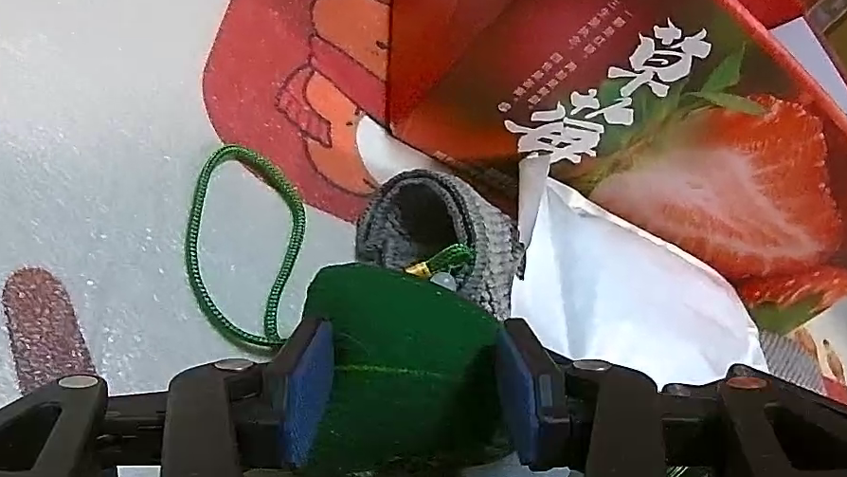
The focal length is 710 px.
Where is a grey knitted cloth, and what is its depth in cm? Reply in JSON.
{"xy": [417, 213], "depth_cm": 23.0}
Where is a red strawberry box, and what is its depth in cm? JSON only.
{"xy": [580, 16], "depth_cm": 23.9}
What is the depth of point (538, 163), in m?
0.28
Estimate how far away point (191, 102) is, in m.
0.23
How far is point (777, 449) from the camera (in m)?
0.07
